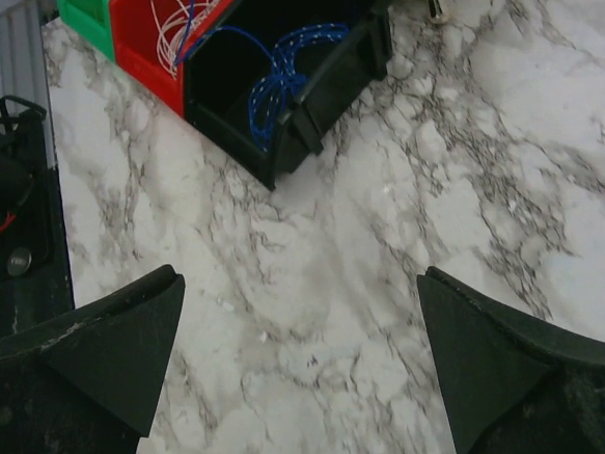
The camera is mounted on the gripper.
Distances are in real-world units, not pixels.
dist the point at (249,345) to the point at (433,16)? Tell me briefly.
Close to 13.0 in.

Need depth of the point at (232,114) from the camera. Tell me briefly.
Approximately 15.8 in.

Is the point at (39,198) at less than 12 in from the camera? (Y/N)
N

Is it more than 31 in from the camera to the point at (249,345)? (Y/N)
N

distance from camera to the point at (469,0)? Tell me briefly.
The depth is 14.4 in.

